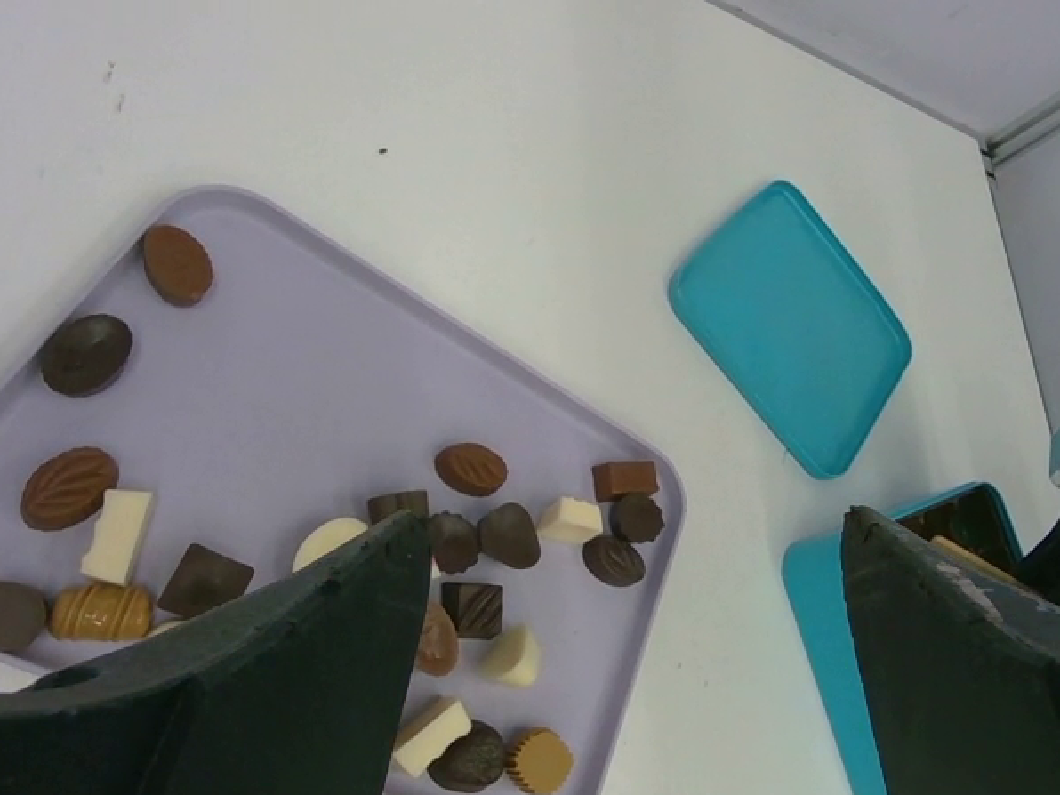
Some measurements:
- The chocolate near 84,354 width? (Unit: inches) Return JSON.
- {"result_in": 1.4}
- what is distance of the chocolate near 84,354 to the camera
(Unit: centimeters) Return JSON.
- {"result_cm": 29.7}
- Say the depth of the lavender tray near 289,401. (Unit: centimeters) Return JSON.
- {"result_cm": 35.5}
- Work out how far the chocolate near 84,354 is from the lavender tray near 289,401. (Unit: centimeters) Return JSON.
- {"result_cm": 8.1}
